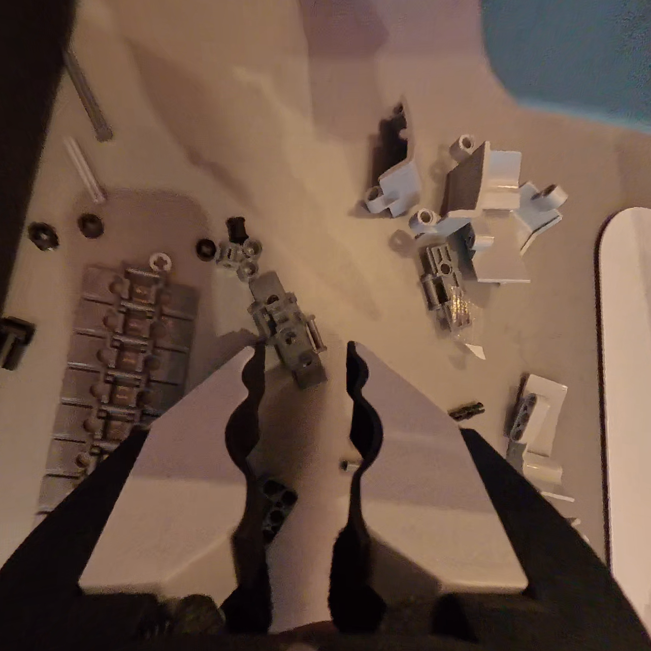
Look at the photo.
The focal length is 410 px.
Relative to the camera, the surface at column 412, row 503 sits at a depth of 7 centimeters.
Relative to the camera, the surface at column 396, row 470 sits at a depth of 8 centimeters.
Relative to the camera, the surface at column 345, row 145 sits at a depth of 19 centimeters.
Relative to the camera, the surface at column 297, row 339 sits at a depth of 15 centimeters.
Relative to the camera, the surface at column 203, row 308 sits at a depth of 16 centimeters.
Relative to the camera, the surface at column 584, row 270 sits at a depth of 22 centimeters.
